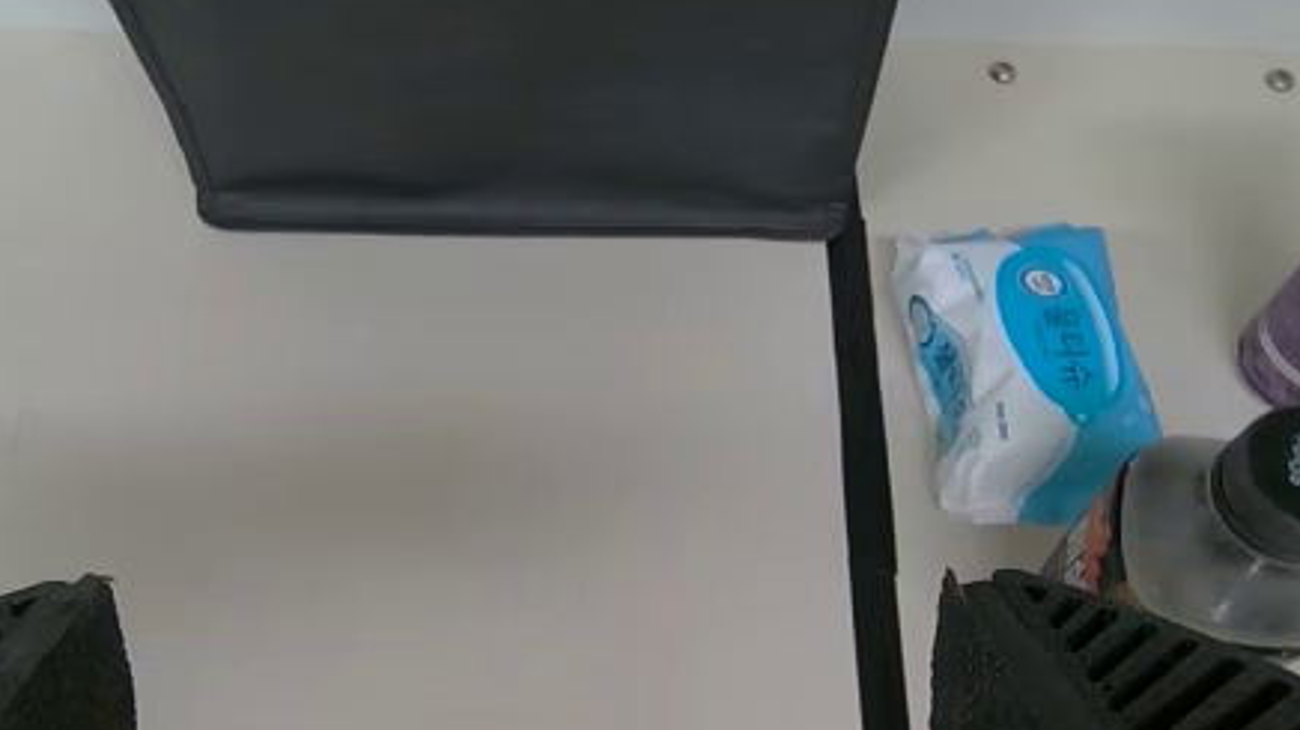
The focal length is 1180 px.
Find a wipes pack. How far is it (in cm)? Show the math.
Pixel: (1033, 370)
Endpoints: (921, 398), (1130, 351)
Size in pixels = √((1130 - 921)² + (398 - 351)²) = 214 px
Actual size ≈ 8.4 cm
Depth = focal length × actual size / size in pixels = 1180 × 8.4 / 214 = 46.3 cm
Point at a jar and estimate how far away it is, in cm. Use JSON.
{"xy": [1238, 537], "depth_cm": 32.5}
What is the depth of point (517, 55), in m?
0.456
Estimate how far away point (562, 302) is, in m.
0.523
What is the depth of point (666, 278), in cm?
53.0
